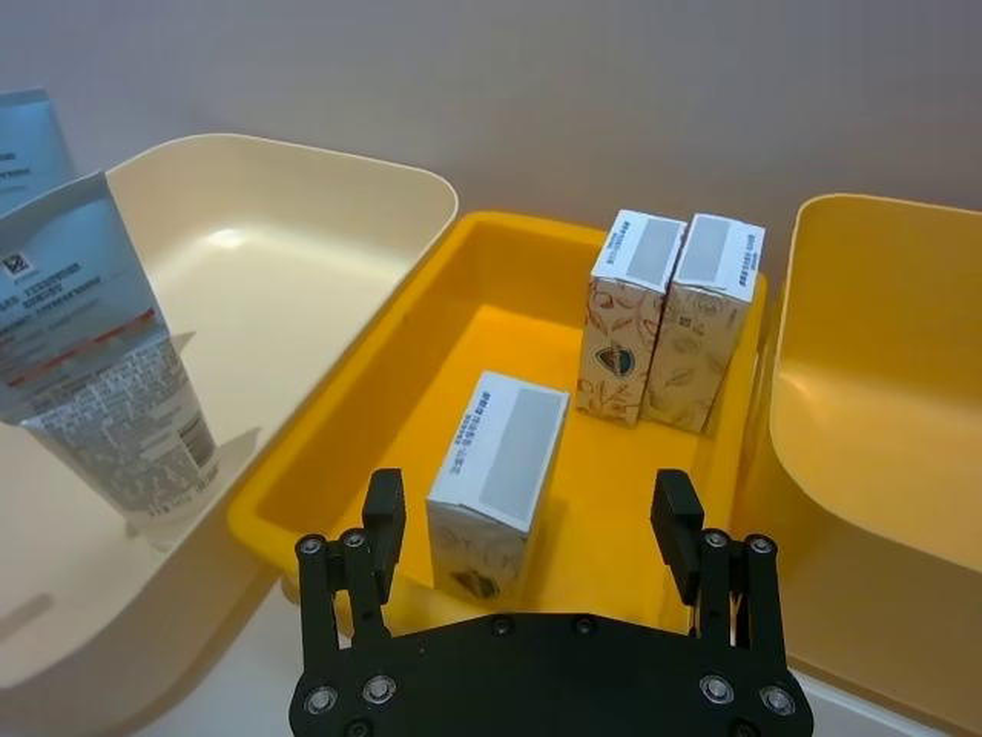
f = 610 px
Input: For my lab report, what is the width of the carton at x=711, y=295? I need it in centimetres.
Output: 3.4
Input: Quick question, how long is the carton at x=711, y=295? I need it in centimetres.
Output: 11.2
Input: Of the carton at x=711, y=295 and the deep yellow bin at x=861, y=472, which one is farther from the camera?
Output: deep yellow bin
